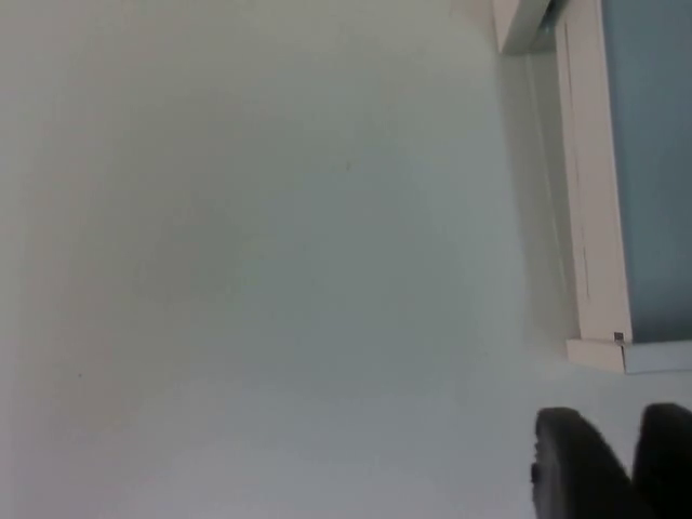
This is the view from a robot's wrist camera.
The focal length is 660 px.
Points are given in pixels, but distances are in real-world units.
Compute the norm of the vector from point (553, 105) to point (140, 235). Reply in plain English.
Point (140, 235) lies at a distance from point (553, 105) of about 0.234 m.
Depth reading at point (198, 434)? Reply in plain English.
The distance from the camera to point (198, 434) comes out to 0.333 m.
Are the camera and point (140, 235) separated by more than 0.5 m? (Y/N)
N
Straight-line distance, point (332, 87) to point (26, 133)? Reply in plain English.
The estimated distance from point (26, 133) to point (332, 87) is 0.172 m.
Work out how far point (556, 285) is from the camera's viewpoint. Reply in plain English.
From where the picture was taken, point (556, 285) is about 0.342 m away.
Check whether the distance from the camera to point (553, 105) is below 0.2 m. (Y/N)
N
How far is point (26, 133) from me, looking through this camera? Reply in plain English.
Measured from the camera, point (26, 133) is 0.373 m away.
